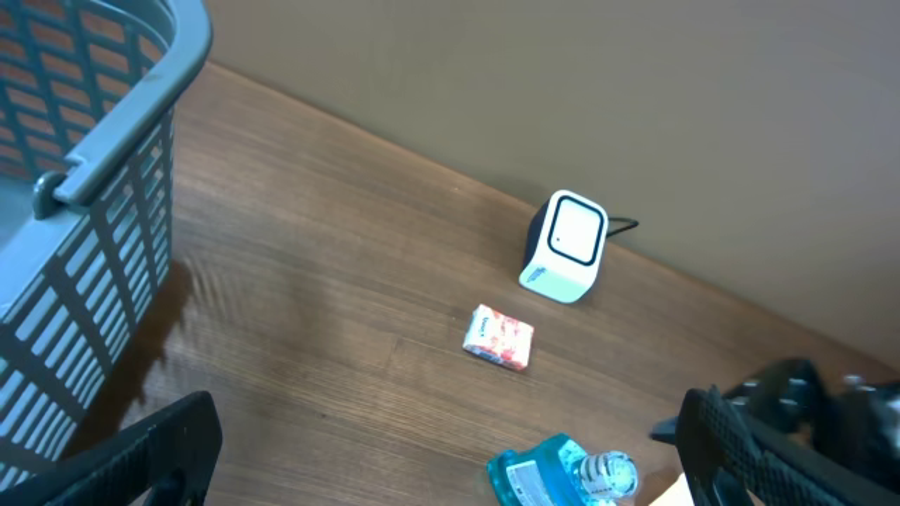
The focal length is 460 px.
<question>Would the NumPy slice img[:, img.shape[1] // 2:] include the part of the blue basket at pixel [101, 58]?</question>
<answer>no</answer>
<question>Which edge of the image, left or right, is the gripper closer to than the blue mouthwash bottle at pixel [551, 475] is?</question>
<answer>left</answer>
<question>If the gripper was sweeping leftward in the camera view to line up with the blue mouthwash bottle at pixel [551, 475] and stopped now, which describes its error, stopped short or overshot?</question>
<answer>overshot</answer>
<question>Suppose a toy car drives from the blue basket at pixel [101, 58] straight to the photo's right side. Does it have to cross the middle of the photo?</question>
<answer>yes</answer>
